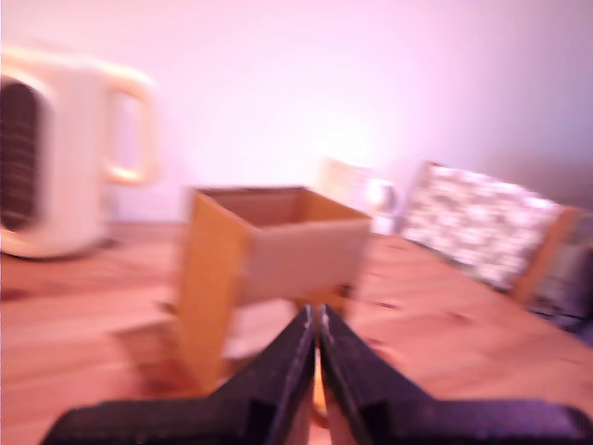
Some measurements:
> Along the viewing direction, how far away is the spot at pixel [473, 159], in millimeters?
Approximately 1066mm.
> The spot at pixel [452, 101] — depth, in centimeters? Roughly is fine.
It's about 95cm away.
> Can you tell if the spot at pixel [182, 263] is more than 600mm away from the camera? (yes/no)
No.
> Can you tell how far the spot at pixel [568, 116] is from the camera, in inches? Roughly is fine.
Estimated at 46in.
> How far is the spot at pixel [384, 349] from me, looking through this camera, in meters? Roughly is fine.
Somewhere near 0.49m.
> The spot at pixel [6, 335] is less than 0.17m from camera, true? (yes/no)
No.
